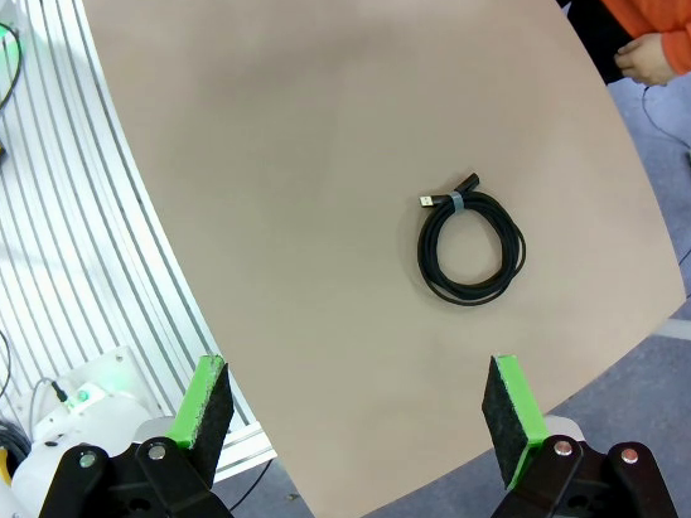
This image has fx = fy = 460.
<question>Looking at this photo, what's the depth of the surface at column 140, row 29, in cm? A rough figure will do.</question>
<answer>The depth is 47 cm.</answer>
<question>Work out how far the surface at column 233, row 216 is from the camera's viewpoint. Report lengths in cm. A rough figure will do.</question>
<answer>I'd say 48 cm.</answer>
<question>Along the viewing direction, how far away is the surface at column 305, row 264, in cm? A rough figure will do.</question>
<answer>Looks like 48 cm.</answer>
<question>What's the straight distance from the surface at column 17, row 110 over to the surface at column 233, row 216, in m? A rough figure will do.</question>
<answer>I'd say 0.47 m.</answer>
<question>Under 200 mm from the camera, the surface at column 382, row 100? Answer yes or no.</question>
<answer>No.</answer>
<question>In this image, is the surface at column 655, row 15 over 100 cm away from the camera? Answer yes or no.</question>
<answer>No.</answer>
